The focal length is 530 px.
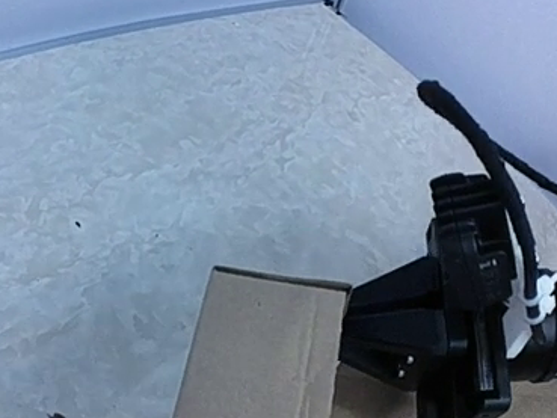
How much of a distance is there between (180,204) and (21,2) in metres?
0.31

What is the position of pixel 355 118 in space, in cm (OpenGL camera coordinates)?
(9.3, 10.8, -63.0)

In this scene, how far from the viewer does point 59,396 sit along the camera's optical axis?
1.055 ft

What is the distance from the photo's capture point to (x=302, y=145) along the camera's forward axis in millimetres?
565

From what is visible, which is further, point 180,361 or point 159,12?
point 159,12

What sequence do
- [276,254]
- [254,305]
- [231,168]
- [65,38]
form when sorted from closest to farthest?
[254,305] → [276,254] → [231,168] → [65,38]

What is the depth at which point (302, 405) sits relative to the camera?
0.621ft

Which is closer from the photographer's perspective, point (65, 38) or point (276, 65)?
point (65, 38)

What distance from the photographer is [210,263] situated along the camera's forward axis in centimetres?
43.2

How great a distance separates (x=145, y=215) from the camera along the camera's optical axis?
444mm

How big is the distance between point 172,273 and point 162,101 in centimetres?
21.5

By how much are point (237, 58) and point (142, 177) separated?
246mm

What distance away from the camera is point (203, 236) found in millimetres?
448

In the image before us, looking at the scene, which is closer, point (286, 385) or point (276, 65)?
point (286, 385)

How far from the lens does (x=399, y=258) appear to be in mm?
499

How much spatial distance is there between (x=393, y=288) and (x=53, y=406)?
0.770ft

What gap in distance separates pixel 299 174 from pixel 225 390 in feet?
1.18

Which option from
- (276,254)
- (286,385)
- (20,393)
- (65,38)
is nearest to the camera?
(286,385)

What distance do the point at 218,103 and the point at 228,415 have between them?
1.416 feet

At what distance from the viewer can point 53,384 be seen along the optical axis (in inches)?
12.82

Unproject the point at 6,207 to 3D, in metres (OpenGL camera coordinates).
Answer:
(-0.225, 0.000, -0.403)

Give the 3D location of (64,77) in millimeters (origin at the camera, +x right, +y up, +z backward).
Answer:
(-227, 140, -525)

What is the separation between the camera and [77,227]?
1.358ft
